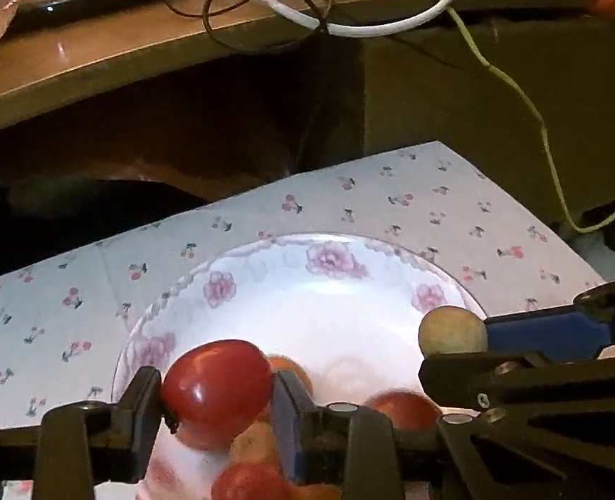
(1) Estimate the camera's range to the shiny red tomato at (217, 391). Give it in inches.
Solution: Estimated at 5.5 in.
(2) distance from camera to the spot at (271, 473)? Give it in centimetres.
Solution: Looks like 19.2 cm.
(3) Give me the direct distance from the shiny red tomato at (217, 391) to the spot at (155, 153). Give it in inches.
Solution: About 10.8 in, straight-line.
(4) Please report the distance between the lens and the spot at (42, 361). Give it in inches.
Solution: Roughly 10.8 in from the viewpoint.
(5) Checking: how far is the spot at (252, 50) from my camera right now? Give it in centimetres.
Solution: 31.0 cm.
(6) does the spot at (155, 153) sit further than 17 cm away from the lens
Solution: yes
